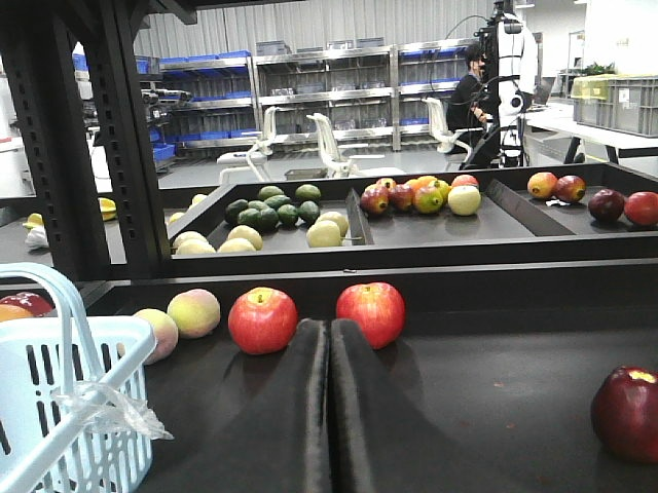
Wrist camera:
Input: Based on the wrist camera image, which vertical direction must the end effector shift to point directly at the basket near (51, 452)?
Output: down
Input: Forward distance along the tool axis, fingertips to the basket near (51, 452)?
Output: approx. 0.165 meters
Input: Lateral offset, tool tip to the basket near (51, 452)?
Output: 0.179 meters to the left
